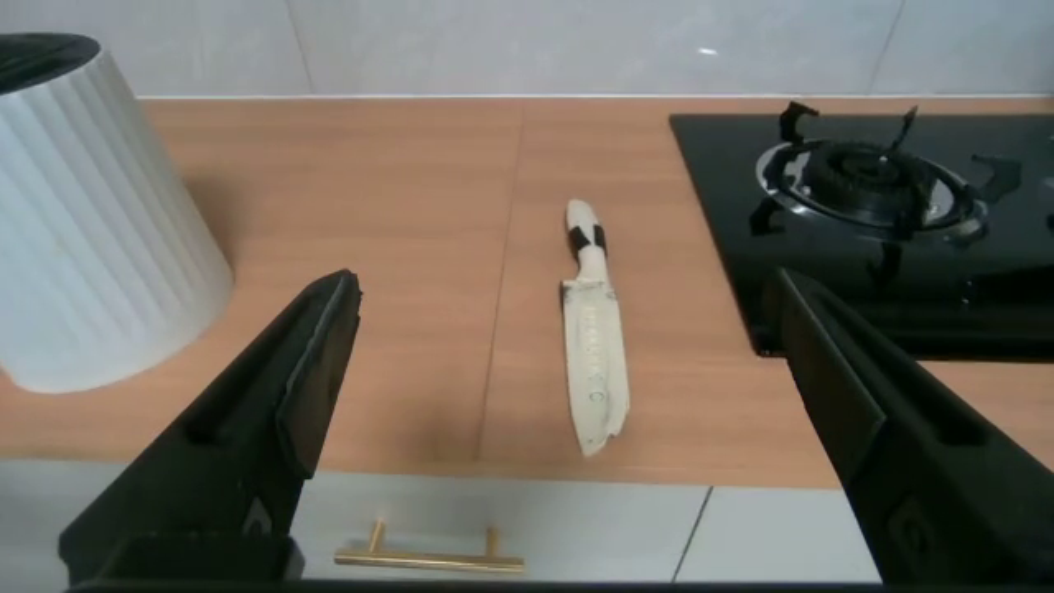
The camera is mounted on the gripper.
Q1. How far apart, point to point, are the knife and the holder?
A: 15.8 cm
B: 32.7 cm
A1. B

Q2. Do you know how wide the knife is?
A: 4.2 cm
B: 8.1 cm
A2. A

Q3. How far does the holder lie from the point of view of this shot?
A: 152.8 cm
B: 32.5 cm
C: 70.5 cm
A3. B

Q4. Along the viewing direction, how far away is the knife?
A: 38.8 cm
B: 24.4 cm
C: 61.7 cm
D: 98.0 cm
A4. A

